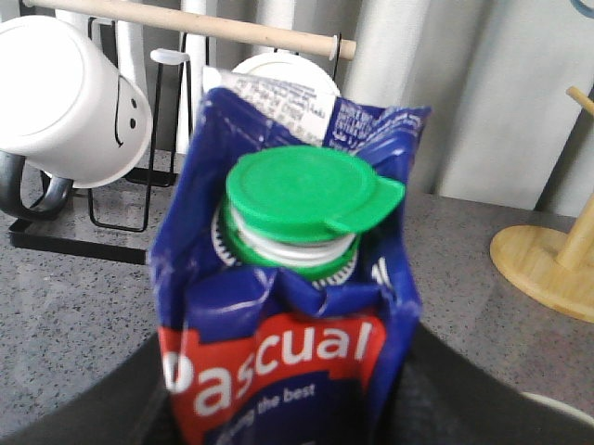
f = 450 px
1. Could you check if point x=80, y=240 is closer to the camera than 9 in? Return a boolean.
false
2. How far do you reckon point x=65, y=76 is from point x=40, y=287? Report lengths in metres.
0.149
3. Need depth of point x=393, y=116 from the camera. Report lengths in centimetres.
10.4
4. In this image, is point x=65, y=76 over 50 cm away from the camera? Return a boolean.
false
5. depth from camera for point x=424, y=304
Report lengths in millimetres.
361
